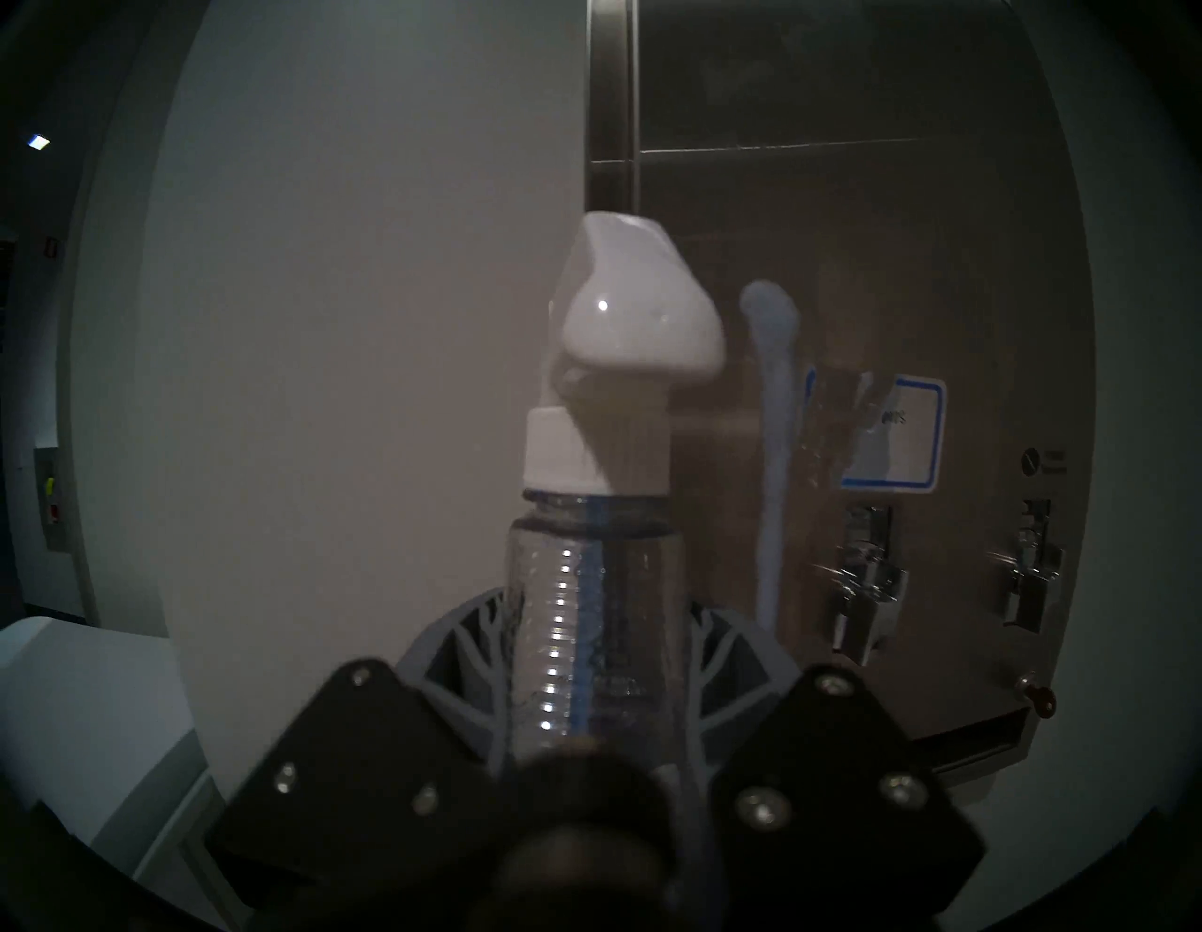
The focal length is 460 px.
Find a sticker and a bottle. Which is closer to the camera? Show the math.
Sticker: pixel (899, 451), depth ≈ 21.8 cm
Bottle: pixel (594, 626), depth ≈ 8.0 cm
Comparison: 8.0 < 21.8
Closer to the camera: bottle
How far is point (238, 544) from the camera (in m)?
0.248
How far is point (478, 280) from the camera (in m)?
0.239
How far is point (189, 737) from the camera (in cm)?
28.3
